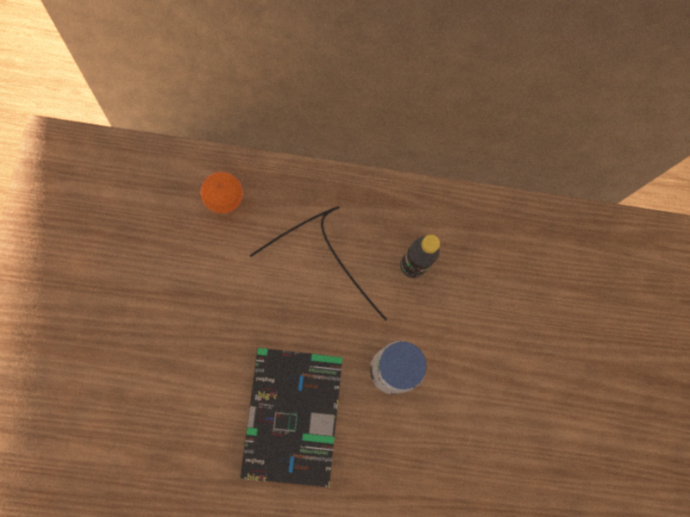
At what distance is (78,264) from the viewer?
125.9 cm

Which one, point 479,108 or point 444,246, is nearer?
point 444,246

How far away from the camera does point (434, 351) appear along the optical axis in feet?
4.204

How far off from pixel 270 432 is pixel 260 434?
17mm

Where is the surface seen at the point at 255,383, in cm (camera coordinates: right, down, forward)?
(-16.0, 22.5, 121.4)

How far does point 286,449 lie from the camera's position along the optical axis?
3.909ft

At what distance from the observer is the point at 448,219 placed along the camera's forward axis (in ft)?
4.426

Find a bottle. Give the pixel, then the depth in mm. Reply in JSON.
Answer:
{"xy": [420, 256], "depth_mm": 1189}

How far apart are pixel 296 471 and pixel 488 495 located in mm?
353

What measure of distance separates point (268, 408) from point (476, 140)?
2.858 ft

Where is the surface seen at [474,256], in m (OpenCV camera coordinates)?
(0.256, -0.004, 1.335)

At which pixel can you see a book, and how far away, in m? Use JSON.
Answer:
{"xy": [291, 418], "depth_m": 1.205}

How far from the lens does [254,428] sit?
3.920ft

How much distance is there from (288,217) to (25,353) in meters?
0.536

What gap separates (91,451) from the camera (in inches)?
46.56

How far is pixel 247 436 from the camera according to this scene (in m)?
1.191

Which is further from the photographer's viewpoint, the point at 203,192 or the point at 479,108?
the point at 479,108

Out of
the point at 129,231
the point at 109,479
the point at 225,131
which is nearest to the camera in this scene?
the point at 109,479

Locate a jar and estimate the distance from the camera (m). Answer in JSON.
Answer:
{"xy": [398, 368], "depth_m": 1.153}

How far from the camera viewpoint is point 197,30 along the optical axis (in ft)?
4.466
